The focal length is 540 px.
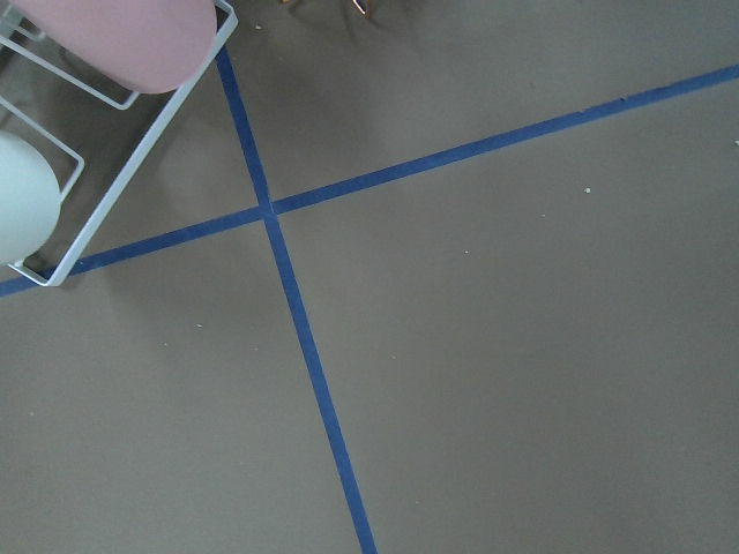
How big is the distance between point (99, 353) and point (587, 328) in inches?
13.71

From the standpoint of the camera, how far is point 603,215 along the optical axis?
0.39 meters

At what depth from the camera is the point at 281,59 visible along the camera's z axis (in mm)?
386

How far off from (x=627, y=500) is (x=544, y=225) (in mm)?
207

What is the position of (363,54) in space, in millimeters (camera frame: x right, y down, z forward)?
(-5, -162, 387)

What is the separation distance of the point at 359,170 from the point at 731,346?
0.984 feet

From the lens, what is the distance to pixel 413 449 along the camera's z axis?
0.38 m

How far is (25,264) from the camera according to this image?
0.38 m

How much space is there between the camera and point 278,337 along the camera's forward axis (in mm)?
383

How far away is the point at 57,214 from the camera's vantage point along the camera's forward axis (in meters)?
0.30

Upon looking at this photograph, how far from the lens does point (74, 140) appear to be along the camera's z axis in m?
0.38

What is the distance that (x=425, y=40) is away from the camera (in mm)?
389

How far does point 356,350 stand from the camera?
38.2 centimetres

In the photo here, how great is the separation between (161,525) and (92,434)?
81 mm

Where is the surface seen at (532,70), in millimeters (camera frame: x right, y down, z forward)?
(119, -152, 390)

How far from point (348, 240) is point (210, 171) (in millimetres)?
110

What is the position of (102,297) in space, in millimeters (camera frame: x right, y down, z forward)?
(-190, 13, 380)

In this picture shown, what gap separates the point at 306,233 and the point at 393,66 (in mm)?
137
